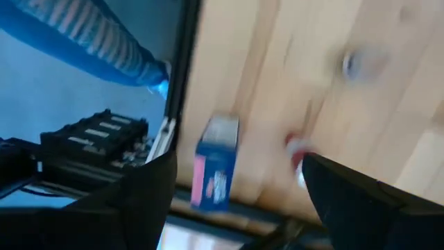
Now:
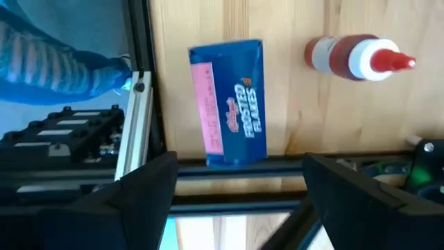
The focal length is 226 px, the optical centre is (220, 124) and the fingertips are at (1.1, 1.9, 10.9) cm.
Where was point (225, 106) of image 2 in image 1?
[207, 181]
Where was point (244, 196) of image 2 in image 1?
[217, 225]
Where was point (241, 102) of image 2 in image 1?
[216, 181]
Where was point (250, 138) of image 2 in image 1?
[215, 204]
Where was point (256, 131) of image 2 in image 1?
[220, 201]
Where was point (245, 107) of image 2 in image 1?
[218, 184]
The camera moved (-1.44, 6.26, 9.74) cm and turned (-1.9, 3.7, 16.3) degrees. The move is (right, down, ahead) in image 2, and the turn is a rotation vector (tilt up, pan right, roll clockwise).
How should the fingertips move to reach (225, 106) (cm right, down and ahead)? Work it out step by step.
Match in image 1: (207, 181)
Lens distortion: small
Corrected for the turn = (207, 181) rotated by (1.9, -3.7, -16.3) degrees = (208, 177)
Disparity in y = 177 - 106 = 71 px
Pixels from centre = 177 - 124 = 53 px
Depth = (focal length · move down - pixels from centre · move ahead) / disparity = (226 · 6.26 - 53 · 9.74) / 71 = (1414.76 - 516.22) / 71 = 898.54 / 71 = 12.7 cm
Right of the camera = (x - centre x) · depth / focal length = (225 - 220) · 12.7 / 226 = 0.3 cm
Down from the camera = (y - centre y) · depth / focal length = (106 - 124) · 12.7 / 226 = -1.0 cm
Offset = (right, down, depth) - fingertips = (0.3, -1.0, 12.7) - (1.1, 1.9, 10.9) = (-0.8, -2.9, 1.8) cm
Would the fingertips close on that exact spot? no
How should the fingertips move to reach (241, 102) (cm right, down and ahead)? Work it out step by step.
Match in image 1: (216, 181)
Lens distortion: small
Corrected for the turn = (216, 181) rotated by (1.9, -3.7, -16.3) degrees = (217, 174)
Disparity in y = 174 - 102 = 72 px
Pixels from centre = 174 - 124 = 50 px
Depth = (focal length · move down - pixels from centre · move ahead) / disparity = (226 · 6.26 - 50 · 9.74) / 72 = (1414.76 - 487) / 72 = 927.76 / 72 = 12.9 cm
Right of the camera = (x - centre x) · depth / focal length = (241 - 220) · 12.9 / 226 = 1.2 cm
Down from the camera = (y - centre y) · depth / focal length = (102 - 124) · 12.9 / 226 = -1.3 cm
Offset = (right, down, depth) - fingertips = (1.2, -1.3, 12.9) - (1.1, 1.9, 10.9) = (0.1, -3.2, 2.0) cm
Would the fingertips close on that exact spot? no
